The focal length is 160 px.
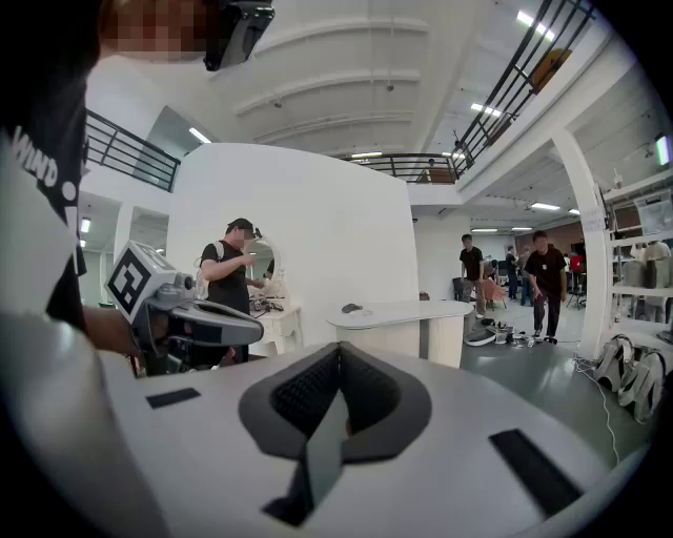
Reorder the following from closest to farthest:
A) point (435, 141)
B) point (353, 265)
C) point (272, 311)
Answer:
1. point (272, 311)
2. point (353, 265)
3. point (435, 141)

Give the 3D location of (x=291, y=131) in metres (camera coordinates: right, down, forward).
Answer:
(-1.743, -4.864, 4.672)

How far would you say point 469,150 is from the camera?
2.622m

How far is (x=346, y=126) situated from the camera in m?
4.658

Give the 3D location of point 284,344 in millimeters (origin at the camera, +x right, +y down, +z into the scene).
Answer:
(-476, 690, 1249)

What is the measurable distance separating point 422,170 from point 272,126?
5340 mm

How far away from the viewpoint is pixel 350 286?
1.611 meters

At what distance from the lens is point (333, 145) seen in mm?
5685

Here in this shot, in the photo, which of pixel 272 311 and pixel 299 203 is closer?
pixel 272 311

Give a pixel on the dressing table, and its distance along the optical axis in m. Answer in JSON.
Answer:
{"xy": [271, 317], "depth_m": 1.239}

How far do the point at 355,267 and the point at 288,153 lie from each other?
1.724 meters

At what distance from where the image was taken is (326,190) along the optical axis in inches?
66.82

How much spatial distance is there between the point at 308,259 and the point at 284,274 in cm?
33.1

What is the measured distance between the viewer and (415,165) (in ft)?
10.971

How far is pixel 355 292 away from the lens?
1.601 meters

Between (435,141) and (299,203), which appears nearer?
(299,203)

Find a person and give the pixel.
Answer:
[226, 277]

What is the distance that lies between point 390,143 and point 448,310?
7.181 metres

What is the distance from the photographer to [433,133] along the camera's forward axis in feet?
12.072
